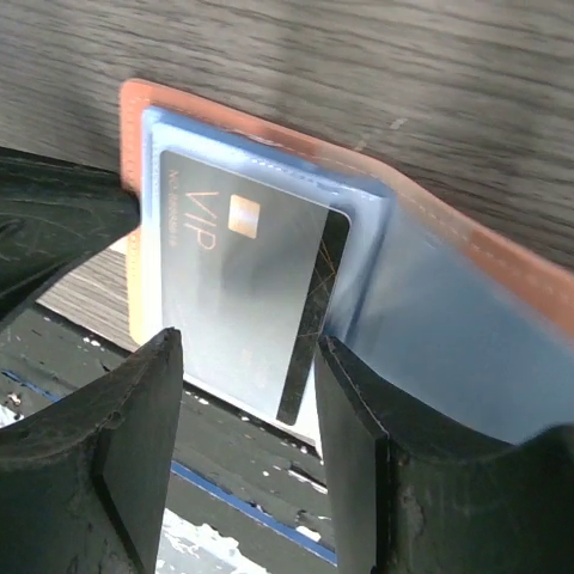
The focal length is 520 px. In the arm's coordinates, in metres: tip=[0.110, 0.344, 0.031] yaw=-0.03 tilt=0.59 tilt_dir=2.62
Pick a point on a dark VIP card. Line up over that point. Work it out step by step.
Dark VIP card: at (252, 242)
Spot straight below the gripper: (267, 324)
Gap right in the picture ~ -0.005 m
Gap up in the picture ~ 0.028 m
Picture right, in the arm's axes = (cos(yaw), sin(yaw)) = (cos(-0.03), sin(-0.03)) = (1.000, -0.030)
Picture up, in the arm's axes = (-sin(yaw), cos(yaw)) = (0.030, 1.000)
Move = gap right * picture right + gap up * picture up = -0.005 * (1.000, -0.030) + 0.028 * (0.030, 1.000) = (-0.004, 0.028) m
New position = tip + move = (0.110, 0.344) + (-0.004, 0.028) = (0.106, 0.372) m
Distance to move = sqrt((-0.004)**2 + 0.028**2) = 0.028 m
Already lined up (within 0.02 m)? 0.028 >= 0.02, so no
